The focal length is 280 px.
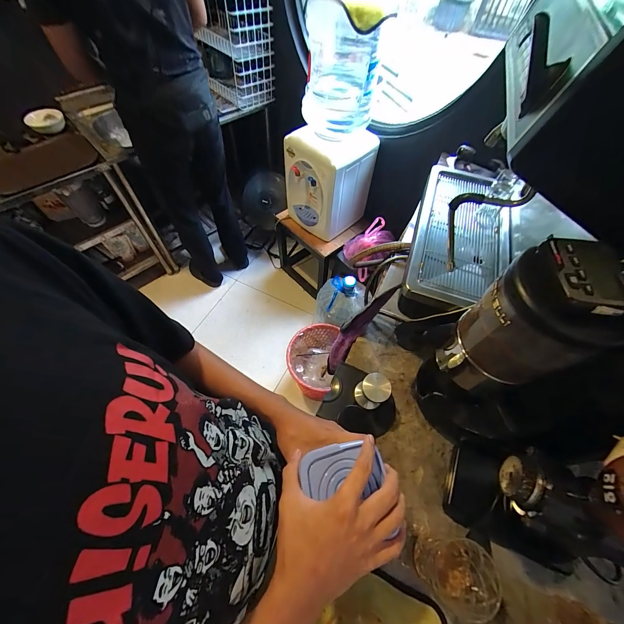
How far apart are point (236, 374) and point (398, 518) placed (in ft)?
0.93

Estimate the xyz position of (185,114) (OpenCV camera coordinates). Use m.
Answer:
(-0.448, -0.700, 0.992)

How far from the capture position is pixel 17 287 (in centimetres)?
17.7

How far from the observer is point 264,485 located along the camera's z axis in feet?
1.10

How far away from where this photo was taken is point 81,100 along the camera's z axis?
1.34m

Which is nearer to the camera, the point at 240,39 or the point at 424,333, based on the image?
the point at 424,333

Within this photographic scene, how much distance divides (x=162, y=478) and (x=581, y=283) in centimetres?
37.5

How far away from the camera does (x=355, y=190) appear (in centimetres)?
131.6

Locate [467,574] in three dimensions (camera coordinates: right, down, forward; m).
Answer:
(0.238, 0.402, 0.429)

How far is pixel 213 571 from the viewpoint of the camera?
22.3 cm

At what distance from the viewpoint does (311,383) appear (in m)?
1.24

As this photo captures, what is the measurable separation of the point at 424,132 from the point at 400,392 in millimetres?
1080

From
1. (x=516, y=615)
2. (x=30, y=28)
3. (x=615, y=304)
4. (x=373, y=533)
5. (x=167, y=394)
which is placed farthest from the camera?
(x=30, y=28)

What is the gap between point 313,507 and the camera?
0.957 ft

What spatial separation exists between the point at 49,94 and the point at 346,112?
1.23 m

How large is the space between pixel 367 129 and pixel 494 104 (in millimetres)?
435

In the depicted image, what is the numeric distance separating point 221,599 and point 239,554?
31 millimetres

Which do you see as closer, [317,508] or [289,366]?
[317,508]

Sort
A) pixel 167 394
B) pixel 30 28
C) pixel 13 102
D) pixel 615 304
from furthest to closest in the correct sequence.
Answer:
pixel 13 102 > pixel 30 28 > pixel 615 304 > pixel 167 394

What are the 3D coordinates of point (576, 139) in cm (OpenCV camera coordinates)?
(25.6, -16.7, 27.2)

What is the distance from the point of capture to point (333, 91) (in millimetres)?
961

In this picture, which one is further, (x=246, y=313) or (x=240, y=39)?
(x=246, y=313)

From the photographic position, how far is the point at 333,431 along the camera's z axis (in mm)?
406
